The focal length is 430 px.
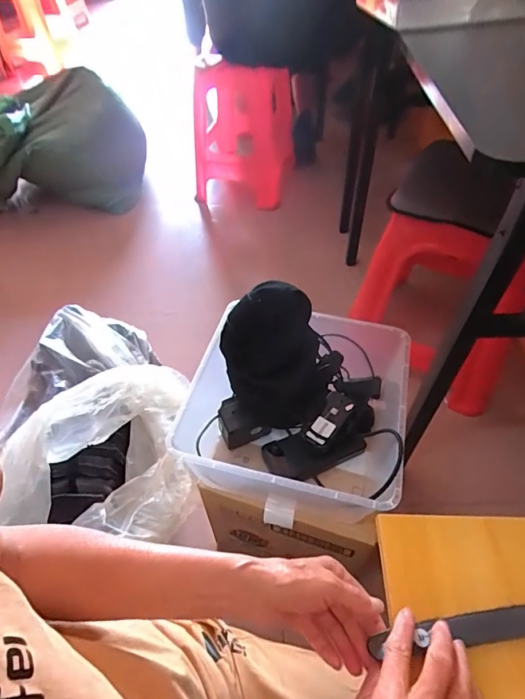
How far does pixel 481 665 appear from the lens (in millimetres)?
344

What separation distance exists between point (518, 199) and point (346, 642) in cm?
45.6

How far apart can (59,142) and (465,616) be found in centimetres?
188.3

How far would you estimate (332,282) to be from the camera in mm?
1965

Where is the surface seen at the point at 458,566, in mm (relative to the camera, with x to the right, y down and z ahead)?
(180, 199, 393)

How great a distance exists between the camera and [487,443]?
3.352 feet

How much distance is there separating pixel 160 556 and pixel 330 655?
175 mm

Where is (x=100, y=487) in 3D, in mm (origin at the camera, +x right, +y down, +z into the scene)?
(-261, 222, 691)

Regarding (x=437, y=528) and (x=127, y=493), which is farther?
(x=127, y=493)

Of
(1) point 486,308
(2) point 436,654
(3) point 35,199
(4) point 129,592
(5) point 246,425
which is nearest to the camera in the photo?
(2) point 436,654

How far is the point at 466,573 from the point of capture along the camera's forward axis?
39.1 centimetres

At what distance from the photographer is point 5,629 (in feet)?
0.659

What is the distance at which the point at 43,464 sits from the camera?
1.804ft

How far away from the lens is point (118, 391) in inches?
28.83

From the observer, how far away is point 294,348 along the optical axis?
67.2cm

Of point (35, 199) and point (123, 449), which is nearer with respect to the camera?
point (123, 449)

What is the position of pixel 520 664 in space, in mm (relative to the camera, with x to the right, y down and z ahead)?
(207, 253, 344)

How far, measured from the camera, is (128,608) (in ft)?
1.130

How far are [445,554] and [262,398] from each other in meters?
0.337

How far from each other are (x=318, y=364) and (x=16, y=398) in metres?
0.580

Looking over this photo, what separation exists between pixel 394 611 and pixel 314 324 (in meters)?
0.437

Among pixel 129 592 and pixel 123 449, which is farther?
pixel 123 449

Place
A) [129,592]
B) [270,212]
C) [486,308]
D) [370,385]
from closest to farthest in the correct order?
[129,592], [486,308], [370,385], [270,212]
